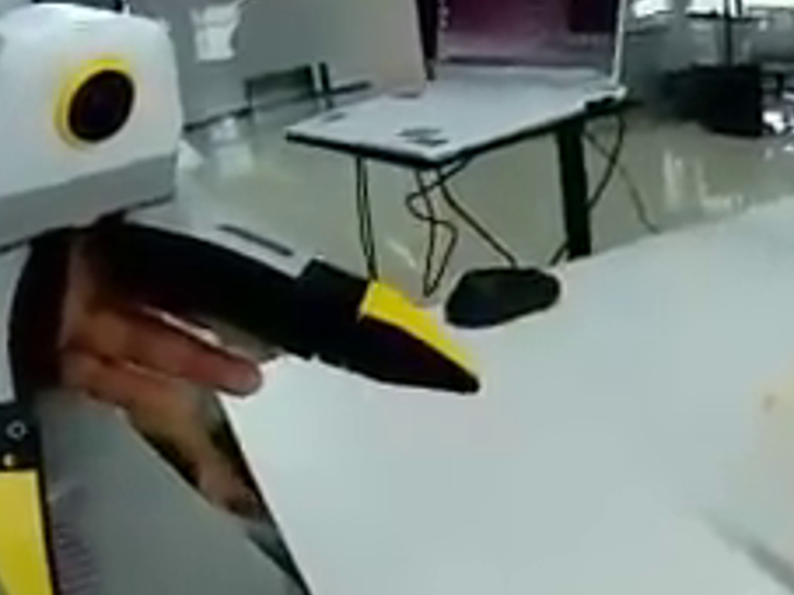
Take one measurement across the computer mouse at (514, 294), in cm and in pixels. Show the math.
True size ~ 9.8 cm
Edges: (448, 302), (559, 290)
Size in the image = sqrt((559 - 448)**2 + (302 - 290)**2) = 112 px
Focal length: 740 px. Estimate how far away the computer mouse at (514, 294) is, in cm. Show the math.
Depth = focal length * true size / size in the image = 740 * 9.8 / 112 = 64.8 cm
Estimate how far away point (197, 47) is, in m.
4.802
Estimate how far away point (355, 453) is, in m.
0.463
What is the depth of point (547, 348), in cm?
56.6
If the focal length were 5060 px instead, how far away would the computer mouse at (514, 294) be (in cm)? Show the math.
Depth = focal length * true size / size in the image = 5060 * 9.8 / 112 = 442.8 cm
